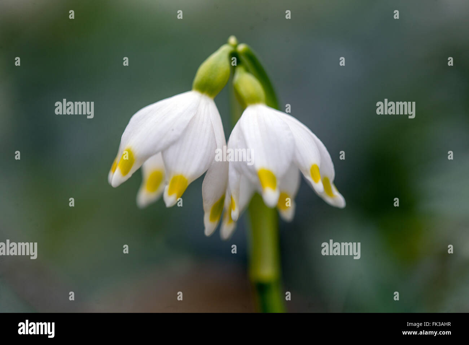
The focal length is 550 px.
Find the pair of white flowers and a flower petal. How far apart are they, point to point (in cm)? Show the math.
Pair of white flowers: at (200, 136), depth ≈ 10.5 cm
Flower petal: at (215, 182), depth ≈ 10.6 cm
Offset across the image ≈ 0.9 cm
Depth offset = 10.6 - 10.5 = 0.1 cm
Distance = √(offset across the image² + depth offset²) = √(0.9² + 0.1²) = 0.9 cm
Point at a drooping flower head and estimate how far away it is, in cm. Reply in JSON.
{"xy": [179, 143], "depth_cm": 10.4}
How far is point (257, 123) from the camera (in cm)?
10.4
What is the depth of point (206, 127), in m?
0.106
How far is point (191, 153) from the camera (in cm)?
10.3
